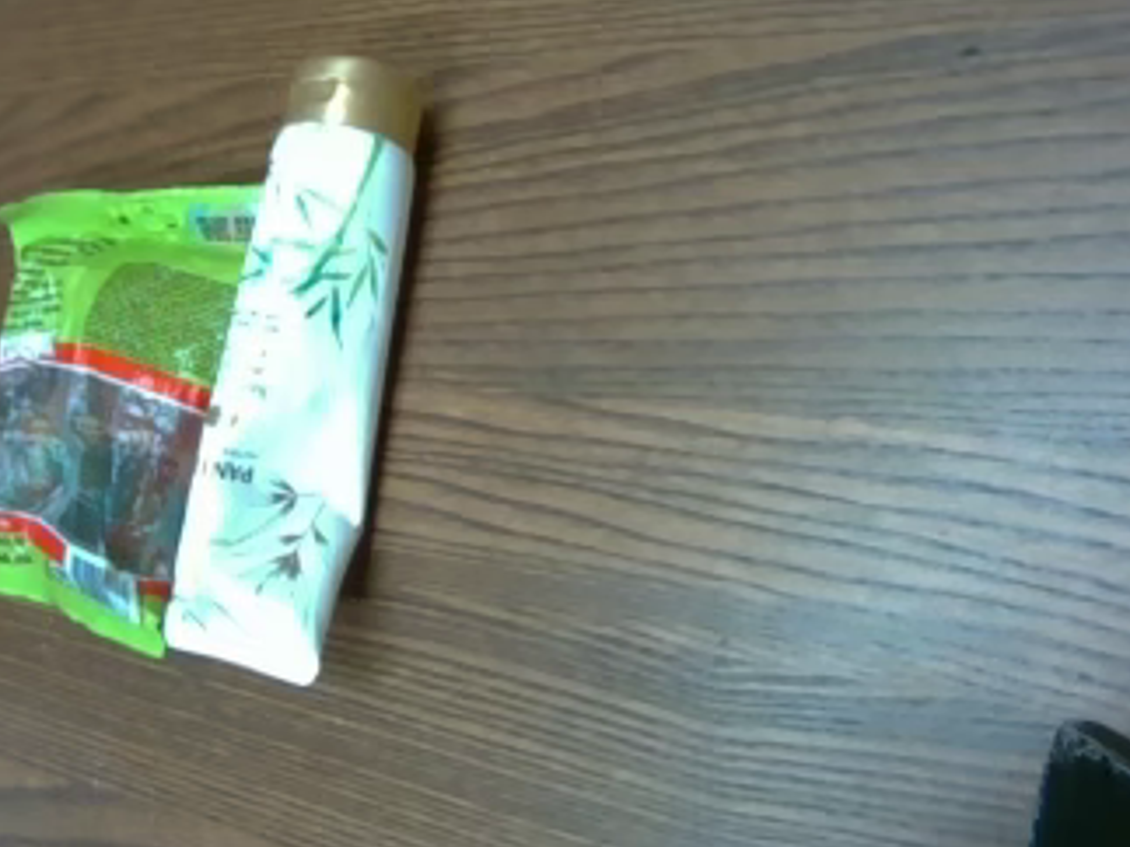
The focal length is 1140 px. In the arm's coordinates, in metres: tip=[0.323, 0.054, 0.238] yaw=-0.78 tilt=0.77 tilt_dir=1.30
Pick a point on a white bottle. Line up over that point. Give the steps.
White bottle: pixel (285, 477)
Going straight down, the gripper lands at: (865, 673)
Error right in the picture ≈ -0.173 m
Error up in the picture ≈ 0.058 m
Picture right, in the arm's axes = (cos(yaw), sin(yaw)) = (cos(-0.78), sin(-0.78)) = (0.711, -0.703)
Picture up, in the arm's axes = (-sin(yaw), cos(yaw)) = (0.703, 0.711)
Move = error right * picture right + error up * picture up = -0.173 * (0.711, -0.703) + 0.058 * (0.703, 0.711) = (-0.082, 0.163) m
Target = tip + move = (0.323, 0.054) + (-0.082, 0.163) = (0.241, 0.217) m
Length of the move = sqrt((-0.082)^2 + 0.163^2) = 0.182 m
Already lined up (within 0.02 m)? 0.182 >= 0.02, so no
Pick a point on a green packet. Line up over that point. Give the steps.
Green packet: pixel (64, 505)
Going straight down, the gripper lands at: (865, 673)
Error right in the picture ≈ -0.278 m
Error up in the picture ≈ 0.053 m
Picture right, in the arm's axes = (cos(yaw), sin(yaw)) = (cos(-0.78), sin(-0.78)) = (0.711, -0.703)
Picture up, in the arm's axes = (-sin(yaw), cos(yaw)) = (0.703, 0.711)
Move = error right * picture right + error up * picture up = -0.278 * (0.711, -0.703) + 0.053 * (0.703, 0.711) = (-0.160, 0.233) m
Target = tip + move = (0.323, 0.054) + (-0.160, 0.233) = (0.163, 0.287) m
Length of the move = sqrt((-0.160)^2 + 0.233^2) = 0.283 m
Already lined up (within 0.02 m)? 0.283 >= 0.02, so no
